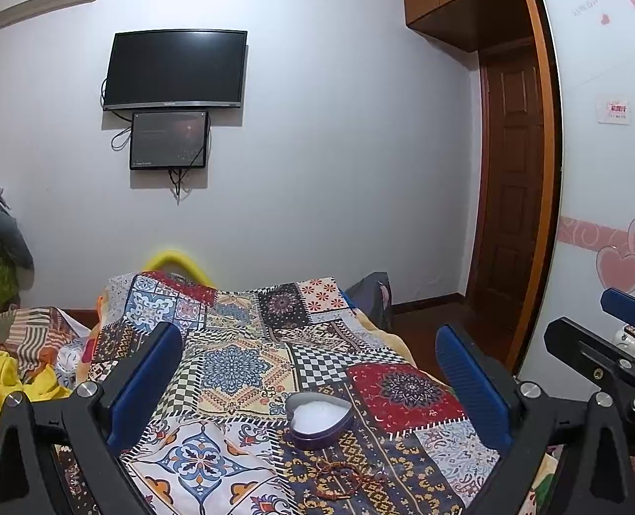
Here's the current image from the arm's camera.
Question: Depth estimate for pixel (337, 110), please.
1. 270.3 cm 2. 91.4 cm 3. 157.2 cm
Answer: 3. 157.2 cm

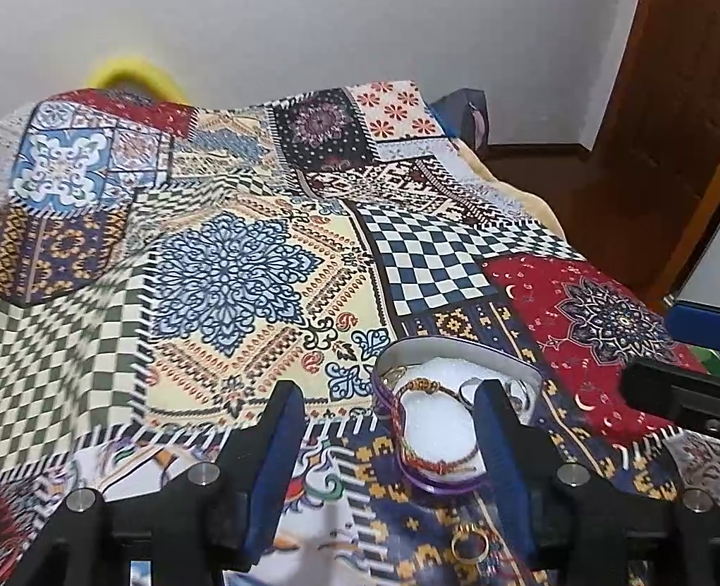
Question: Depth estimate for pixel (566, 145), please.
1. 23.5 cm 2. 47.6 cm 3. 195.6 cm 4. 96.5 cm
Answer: 3. 195.6 cm

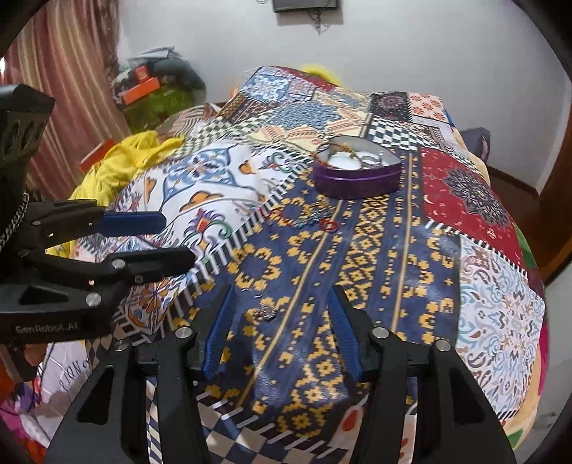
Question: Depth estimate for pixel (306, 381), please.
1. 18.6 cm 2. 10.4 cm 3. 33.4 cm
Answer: 2. 10.4 cm

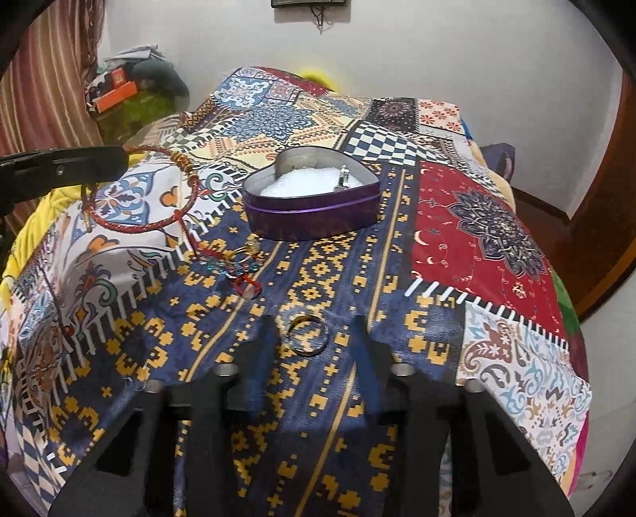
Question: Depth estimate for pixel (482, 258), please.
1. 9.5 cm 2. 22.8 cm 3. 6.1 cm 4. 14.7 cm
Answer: 4. 14.7 cm

